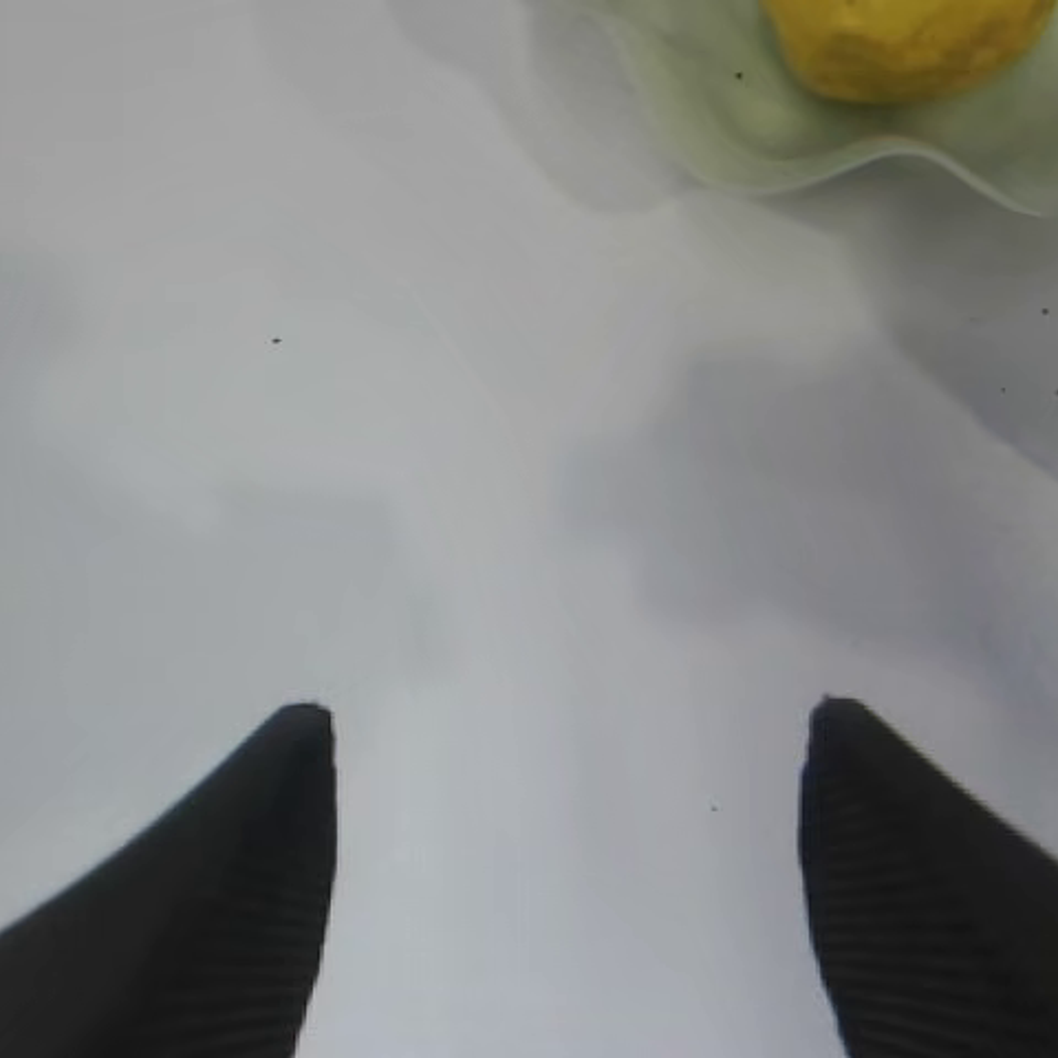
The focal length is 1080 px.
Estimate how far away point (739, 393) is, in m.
0.272
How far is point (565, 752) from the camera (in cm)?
25.3
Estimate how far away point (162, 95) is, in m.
0.300
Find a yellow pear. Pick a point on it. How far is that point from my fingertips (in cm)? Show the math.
Where the fingertips would meet: pixel (568, 780), depth ~ 12.0 cm
Yellow pear: pixel (851, 49), depth ~ 25.1 cm
Ahead = object depth - fingertip depth = 25.1 - 12.0 = 13.1 cm
Right of the fingertips ~ 6.8 cm
Down from the fingertips ~ -13.4 cm
Total distance = sqrt(ahead**2 + right**2 + down**2) = sqrt(13.1**2 + 6.8**2 + (-13.4)**2) = 19.9 cm
